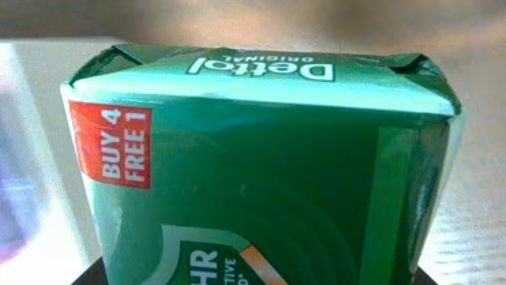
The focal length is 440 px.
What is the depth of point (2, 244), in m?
0.245
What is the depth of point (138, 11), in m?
0.227
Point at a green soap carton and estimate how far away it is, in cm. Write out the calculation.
Position in the image: (265, 156)
Edge pixels: (90, 202), (435, 202)
Size in the image = 435 - 90 = 345 px
Physical size ≈ 4.7 cm
Distance = focal length · physical size / size in the image = 440 · 4.7 / 345 = 6.0 cm
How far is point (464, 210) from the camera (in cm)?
20.0
